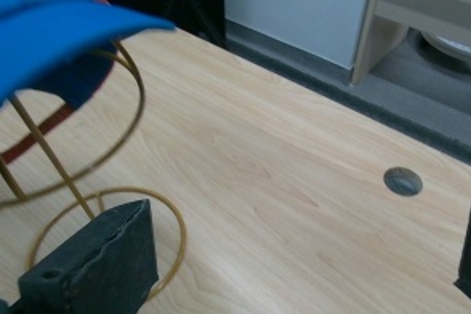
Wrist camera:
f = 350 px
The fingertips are 23.7 centimetres off the table.
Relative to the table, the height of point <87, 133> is 0.0 centimetres.
